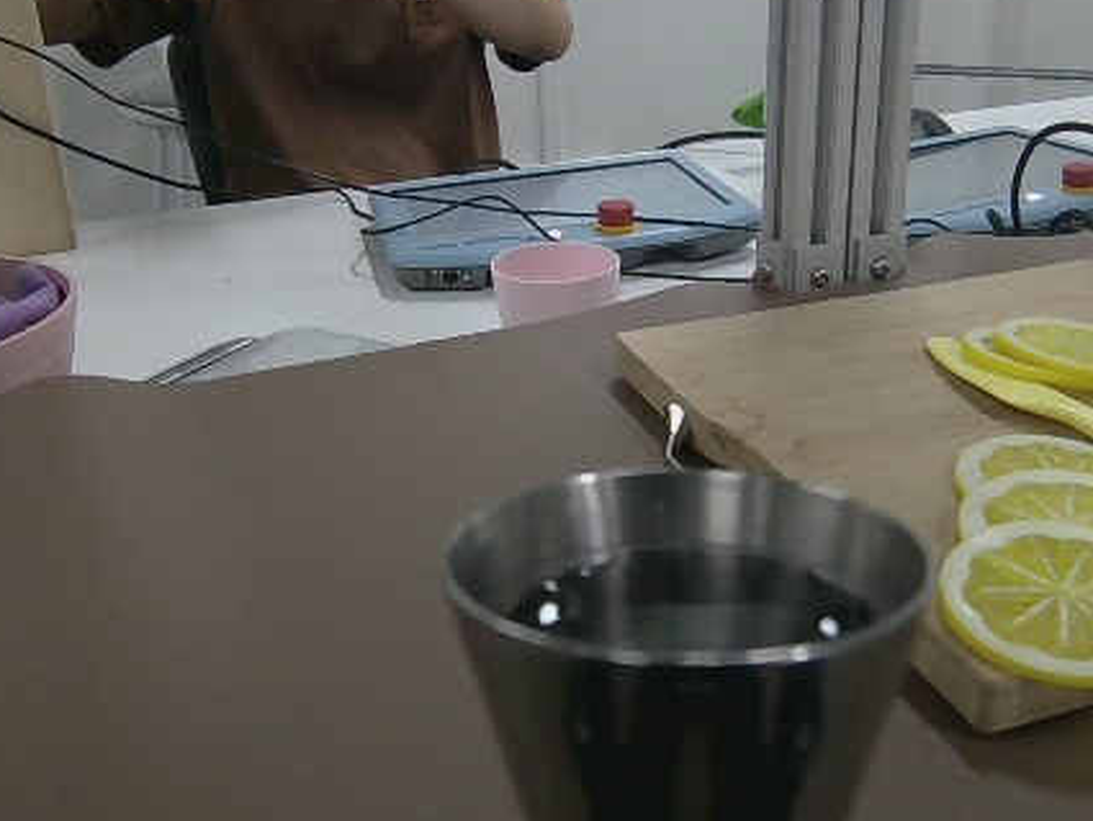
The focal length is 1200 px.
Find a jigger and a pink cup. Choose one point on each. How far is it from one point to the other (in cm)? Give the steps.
Jigger: at (590, 582), depth ≈ 12.8 cm
Pink cup: at (543, 279), depth ≈ 72.6 cm
Gap in the image plane ≈ 6.7 cm
Depth gap = 72.6 - 12.8 = 59.8 cm
Total distance = sqrt(gap in the image plane^2 + depth gap^2) = sqrt(6.7^2 + 59.8^2) = 60.2 cm
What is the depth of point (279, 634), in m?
0.331
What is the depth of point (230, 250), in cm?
101.8
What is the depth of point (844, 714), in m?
0.103
